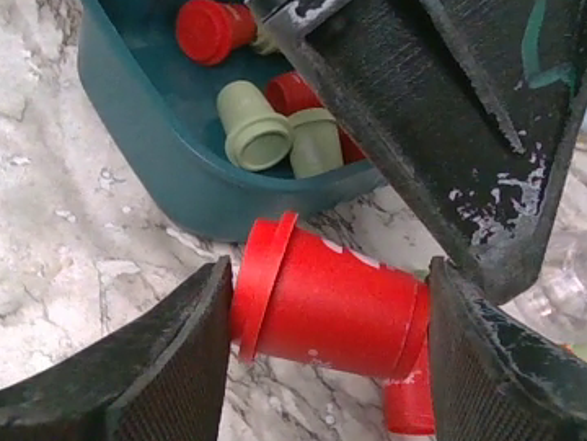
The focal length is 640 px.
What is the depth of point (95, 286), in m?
0.268
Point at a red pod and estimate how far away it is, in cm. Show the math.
Pixel: (214, 28)
Edges: (177, 26), (251, 39)
Apparent span = √((251 − 177)² + (39 − 26)²) = 75 px
Actual span ≈ 4.2 cm
Depth = focal length × actual span ÷ apparent span = 640 × 4.2 ÷ 75 = 35.8 cm
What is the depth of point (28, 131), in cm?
29.6
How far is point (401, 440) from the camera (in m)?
0.296
